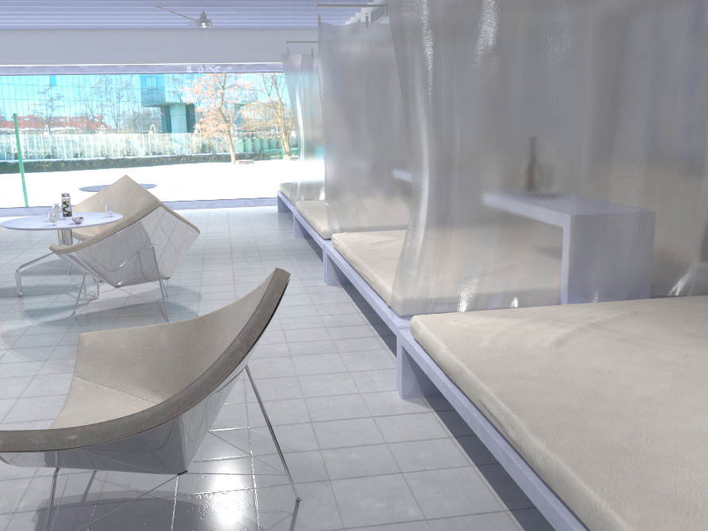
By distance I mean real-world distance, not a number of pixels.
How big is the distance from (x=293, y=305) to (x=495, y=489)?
8.27 feet

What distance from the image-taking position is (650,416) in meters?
1.86

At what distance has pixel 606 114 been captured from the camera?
306 centimetres

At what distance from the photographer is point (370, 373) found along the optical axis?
3.35 meters

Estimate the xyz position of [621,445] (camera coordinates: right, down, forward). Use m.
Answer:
(0.64, 0.43, 1.70)

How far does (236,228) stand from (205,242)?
914mm

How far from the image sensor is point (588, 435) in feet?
5.77

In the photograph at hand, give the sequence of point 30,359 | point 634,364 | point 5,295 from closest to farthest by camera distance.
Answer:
point 634,364, point 30,359, point 5,295

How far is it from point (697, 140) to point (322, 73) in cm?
259

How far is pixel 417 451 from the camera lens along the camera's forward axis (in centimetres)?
255

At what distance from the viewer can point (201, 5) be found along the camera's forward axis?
768 cm

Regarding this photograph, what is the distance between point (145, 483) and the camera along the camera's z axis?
7.71 ft

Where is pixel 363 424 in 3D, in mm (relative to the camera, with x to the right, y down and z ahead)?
(39, 631, 2784)

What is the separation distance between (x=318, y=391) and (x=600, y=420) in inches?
60.1

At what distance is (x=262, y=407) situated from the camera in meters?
2.16

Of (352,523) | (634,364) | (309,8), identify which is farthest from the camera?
(309,8)

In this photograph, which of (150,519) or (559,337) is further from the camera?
(559,337)

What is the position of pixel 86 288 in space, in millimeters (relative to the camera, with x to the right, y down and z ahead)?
(-2006, 169, 5207)

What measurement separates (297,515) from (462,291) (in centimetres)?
128

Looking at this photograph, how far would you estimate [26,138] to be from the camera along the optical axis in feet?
35.7

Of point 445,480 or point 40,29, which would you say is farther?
point 40,29

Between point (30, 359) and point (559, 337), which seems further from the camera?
point (30, 359)

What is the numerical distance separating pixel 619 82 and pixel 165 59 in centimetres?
760
